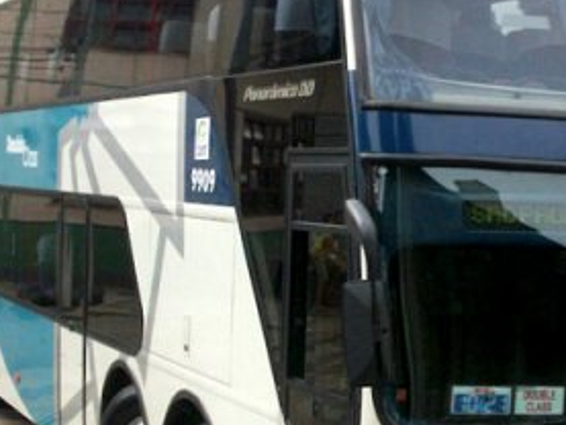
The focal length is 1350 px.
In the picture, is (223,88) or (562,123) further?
(223,88)

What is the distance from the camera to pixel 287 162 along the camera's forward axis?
564cm

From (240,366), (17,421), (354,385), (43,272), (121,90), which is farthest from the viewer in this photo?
(17,421)

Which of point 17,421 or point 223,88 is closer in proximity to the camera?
point 223,88

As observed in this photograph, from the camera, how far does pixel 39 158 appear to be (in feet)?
32.3

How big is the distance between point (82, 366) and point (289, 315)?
3.65m

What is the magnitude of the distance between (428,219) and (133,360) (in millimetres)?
3347

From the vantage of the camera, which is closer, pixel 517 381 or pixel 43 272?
pixel 517 381

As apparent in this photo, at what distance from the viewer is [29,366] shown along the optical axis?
10.3 m

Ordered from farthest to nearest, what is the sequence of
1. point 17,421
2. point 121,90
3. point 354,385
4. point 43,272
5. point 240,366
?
1. point 17,421
2. point 43,272
3. point 121,90
4. point 240,366
5. point 354,385

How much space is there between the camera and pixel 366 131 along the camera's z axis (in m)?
4.91

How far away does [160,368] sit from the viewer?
7.30 meters

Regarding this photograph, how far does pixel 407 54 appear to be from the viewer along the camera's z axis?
5.14 m

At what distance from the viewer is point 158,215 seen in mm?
7381

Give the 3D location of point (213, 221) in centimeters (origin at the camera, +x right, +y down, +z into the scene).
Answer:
(-33, 5, 650)

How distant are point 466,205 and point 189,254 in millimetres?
2298

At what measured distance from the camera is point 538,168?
16.3ft

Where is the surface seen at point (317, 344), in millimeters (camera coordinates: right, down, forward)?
(136, 519, 5296)

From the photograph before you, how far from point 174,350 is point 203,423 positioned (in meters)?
0.46

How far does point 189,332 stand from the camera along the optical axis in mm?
6840

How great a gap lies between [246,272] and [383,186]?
1.35m

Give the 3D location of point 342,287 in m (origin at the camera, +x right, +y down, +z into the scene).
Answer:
(0.22, 0.28, 4.99)

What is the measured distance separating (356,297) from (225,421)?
1898 mm
